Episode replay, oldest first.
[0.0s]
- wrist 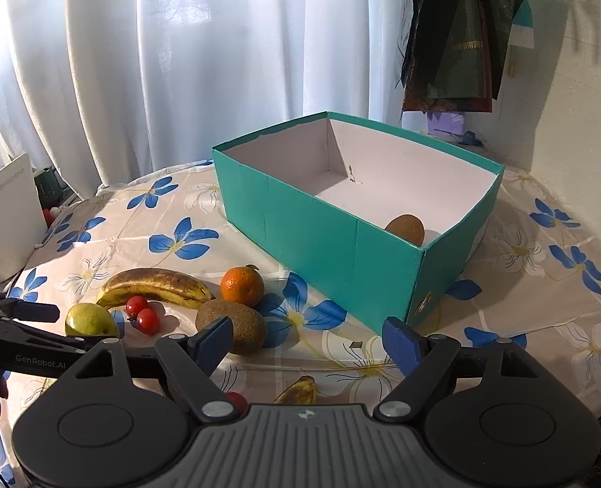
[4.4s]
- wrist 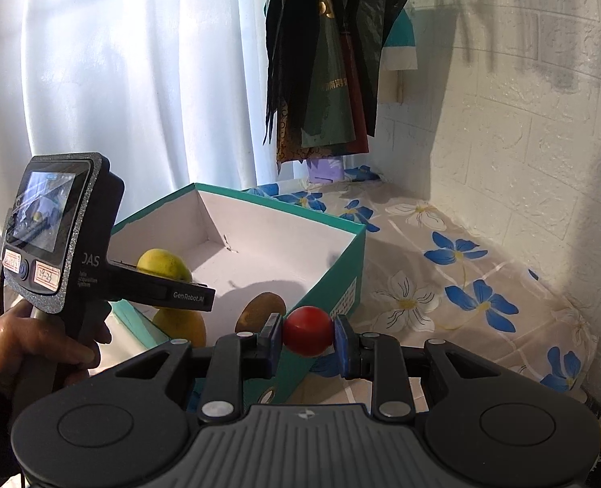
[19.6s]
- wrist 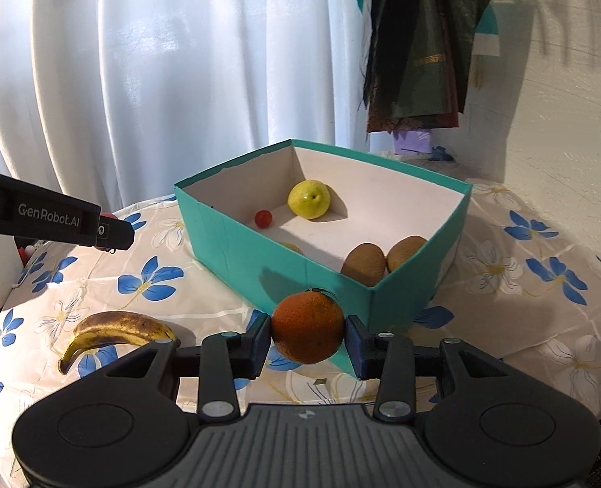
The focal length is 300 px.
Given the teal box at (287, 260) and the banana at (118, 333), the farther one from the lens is the banana.
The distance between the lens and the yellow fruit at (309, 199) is 421 millimetres.
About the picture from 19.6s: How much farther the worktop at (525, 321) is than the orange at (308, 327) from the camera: 137 millimetres.
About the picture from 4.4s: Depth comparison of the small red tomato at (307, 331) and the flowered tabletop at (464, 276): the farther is the flowered tabletop.
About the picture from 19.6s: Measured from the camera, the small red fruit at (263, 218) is 443 millimetres away.
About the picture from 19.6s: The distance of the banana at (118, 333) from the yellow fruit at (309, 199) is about 302 millimetres.
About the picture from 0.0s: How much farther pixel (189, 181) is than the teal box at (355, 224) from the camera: 323 millimetres.
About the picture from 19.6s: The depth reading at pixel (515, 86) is 391 millimetres.
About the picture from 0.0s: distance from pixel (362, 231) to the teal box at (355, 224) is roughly 7 millimetres
